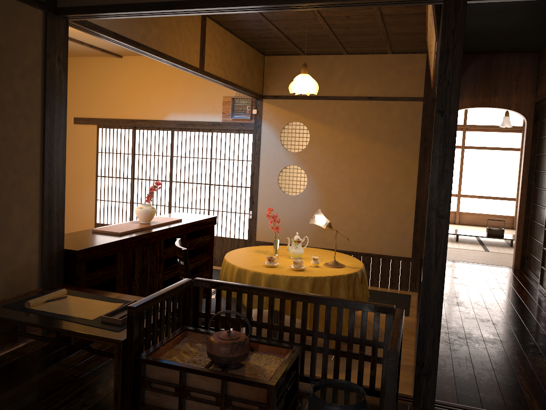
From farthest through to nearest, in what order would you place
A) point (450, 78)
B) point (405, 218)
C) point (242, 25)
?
1. point (405, 218)
2. point (242, 25)
3. point (450, 78)

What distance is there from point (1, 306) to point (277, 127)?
15.0 ft

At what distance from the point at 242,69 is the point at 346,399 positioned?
4.53 metres

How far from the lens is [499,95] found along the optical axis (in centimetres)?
569

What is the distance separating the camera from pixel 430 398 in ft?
7.69

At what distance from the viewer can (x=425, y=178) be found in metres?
6.00

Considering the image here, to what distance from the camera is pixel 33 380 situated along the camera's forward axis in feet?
7.95

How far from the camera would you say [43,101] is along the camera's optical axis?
2.88 metres

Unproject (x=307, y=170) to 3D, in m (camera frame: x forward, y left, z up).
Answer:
(6.46, -0.48, 0.28)

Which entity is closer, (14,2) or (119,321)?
(119,321)

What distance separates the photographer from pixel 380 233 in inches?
245

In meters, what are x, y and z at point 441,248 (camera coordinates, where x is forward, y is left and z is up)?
(2.29, -0.82, -0.28)

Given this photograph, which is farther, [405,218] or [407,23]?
[405,218]

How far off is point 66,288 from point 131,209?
4.58 meters

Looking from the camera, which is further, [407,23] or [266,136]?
[266,136]

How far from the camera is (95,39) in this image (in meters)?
6.22

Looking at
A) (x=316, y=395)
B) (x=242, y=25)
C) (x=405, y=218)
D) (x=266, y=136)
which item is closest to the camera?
(x=316, y=395)

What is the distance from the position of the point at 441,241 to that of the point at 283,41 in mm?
4066

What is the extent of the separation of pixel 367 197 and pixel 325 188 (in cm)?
57

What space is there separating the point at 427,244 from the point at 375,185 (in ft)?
13.0

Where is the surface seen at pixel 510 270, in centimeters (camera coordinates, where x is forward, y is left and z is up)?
(564, -283, -95)

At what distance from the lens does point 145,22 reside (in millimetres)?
3815

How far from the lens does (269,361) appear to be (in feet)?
7.22
